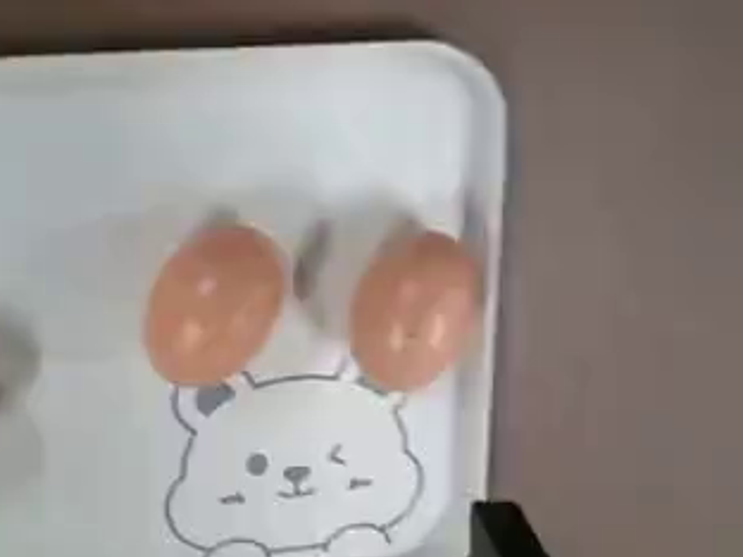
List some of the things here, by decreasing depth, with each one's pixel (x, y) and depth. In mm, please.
brown egg: [415, 310]; 317 mm
brown egg: [220, 296]; 300 mm

